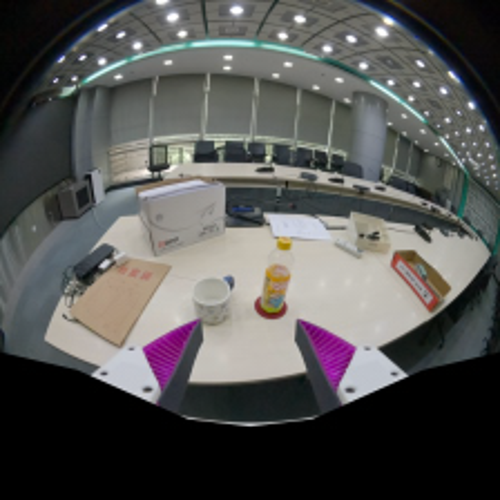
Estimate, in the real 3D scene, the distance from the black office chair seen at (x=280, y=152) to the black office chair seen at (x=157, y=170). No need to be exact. 328 cm
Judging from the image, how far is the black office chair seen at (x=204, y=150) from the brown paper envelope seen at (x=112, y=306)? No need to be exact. 472 cm
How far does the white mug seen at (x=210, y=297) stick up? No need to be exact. 8 cm
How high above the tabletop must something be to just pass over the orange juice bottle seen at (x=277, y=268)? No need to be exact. 21 cm
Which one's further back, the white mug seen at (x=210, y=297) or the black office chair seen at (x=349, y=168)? the black office chair
